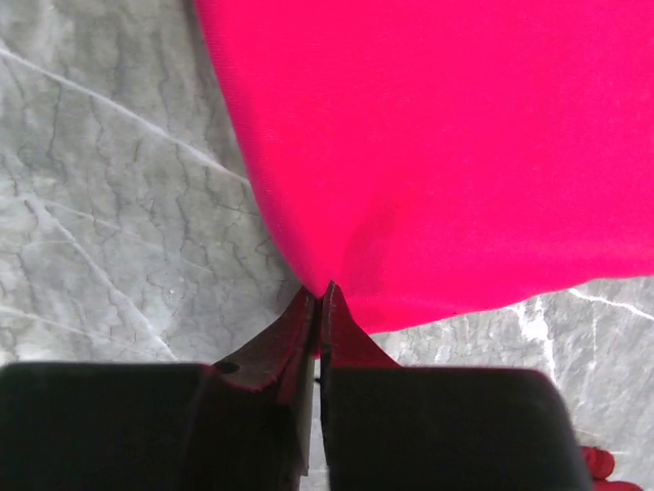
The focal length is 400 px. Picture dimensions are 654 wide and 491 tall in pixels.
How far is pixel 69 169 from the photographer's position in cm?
11.3

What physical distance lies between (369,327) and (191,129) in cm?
10.5

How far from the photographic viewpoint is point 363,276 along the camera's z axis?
15.9cm

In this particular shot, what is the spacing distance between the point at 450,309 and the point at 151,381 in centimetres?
16.2

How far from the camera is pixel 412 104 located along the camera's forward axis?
0.431ft

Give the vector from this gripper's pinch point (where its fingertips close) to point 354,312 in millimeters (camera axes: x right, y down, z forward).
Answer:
(13, 10, 16)

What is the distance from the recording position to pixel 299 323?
0.102 meters

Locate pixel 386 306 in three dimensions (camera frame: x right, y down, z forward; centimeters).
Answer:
(2.2, 2.6, 16.8)

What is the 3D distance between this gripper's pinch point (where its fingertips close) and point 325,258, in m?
0.013

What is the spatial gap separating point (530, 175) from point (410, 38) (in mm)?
73

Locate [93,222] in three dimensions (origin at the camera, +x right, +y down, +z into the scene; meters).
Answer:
(-0.074, -0.006, 0.122)

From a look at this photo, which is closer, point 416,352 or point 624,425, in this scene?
point 416,352

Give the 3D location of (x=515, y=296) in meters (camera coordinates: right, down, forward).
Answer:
(0.084, 0.025, 0.187)

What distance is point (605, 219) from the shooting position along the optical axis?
0.174 metres

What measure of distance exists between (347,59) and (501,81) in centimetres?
5.4

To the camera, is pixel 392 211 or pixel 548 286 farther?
pixel 548 286

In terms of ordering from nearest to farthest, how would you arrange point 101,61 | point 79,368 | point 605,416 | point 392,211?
1. point 79,368
2. point 101,61
3. point 392,211
4. point 605,416

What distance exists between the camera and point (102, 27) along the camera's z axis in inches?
3.95

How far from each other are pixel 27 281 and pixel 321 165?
100 millimetres

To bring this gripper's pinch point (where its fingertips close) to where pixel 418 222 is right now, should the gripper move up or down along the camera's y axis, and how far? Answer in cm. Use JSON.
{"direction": "up", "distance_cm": 2.6}

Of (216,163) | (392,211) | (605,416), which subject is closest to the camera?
(216,163)

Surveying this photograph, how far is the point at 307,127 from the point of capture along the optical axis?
12.7 centimetres

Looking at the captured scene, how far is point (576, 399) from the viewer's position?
0.849 ft

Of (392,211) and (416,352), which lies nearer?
(392,211)

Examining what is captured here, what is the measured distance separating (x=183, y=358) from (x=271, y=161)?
85 millimetres

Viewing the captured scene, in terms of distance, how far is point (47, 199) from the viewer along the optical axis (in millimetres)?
115

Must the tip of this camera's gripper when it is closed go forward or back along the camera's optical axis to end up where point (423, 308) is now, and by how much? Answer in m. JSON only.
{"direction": "forward", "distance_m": 0.025}
